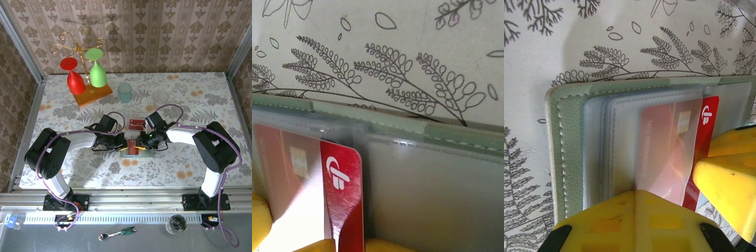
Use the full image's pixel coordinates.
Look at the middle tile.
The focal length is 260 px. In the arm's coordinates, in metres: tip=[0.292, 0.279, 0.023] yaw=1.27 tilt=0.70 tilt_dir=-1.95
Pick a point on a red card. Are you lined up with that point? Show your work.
Red card: at (341, 185)
Spot straight below the gripper: (349, 250)
Gap right in the picture: about -0.002 m
Gap up in the picture: about 0.027 m
Picture right, in the arm's axes = (cos(yaw), sin(yaw)) = (cos(1.27), sin(1.27)) = (0.296, 0.955)
Picture up, in the arm's axes = (-sin(yaw), cos(yaw)) = (-0.955, 0.296)
Move = gap right * picture right + gap up * picture up = -0.002 * (0.296, 0.955) + 0.027 * (-0.955, 0.296) = (-0.026, 0.006) m
Goal = tip + move = (0.292, 0.279) + (-0.026, 0.006) = (0.266, 0.285) m
Distance to move = sqrt((-0.026)^2 + 0.006^2) = 0.027 m
Lined up (within 0.02 m)? 0.027 >= 0.02, so no
